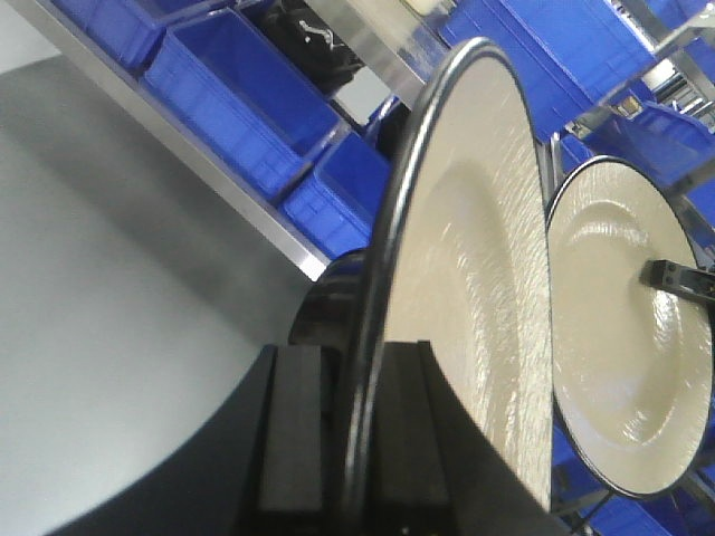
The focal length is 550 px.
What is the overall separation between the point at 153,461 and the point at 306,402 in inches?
49.18

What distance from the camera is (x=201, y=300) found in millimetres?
1428

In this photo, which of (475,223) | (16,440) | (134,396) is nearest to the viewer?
(475,223)

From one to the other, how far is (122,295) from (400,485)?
4.434 feet

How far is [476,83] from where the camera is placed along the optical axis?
0.499 ft

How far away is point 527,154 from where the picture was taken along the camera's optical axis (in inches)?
8.42

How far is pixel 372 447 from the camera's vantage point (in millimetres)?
85

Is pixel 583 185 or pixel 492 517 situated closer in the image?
pixel 492 517

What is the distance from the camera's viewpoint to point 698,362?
0.433 metres

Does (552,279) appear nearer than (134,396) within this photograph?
Yes

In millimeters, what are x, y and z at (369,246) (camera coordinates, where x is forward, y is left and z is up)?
(94, -4, 0)

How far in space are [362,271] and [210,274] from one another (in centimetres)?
143.9

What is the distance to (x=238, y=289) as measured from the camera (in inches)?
59.66

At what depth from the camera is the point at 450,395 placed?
95 mm

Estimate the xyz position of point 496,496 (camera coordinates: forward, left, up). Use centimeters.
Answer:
(7.3, -2.0, -3.3)

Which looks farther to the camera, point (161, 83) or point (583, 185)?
point (161, 83)

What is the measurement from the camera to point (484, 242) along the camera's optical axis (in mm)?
204

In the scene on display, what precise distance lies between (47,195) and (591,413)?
1313 millimetres

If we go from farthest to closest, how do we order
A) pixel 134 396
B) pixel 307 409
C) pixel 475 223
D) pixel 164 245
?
pixel 164 245 → pixel 134 396 → pixel 475 223 → pixel 307 409

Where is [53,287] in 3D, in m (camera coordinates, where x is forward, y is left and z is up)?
(1.220, 0.639, -0.092)

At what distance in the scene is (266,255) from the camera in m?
1.599

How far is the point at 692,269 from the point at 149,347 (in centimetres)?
114.7

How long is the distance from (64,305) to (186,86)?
662 millimetres
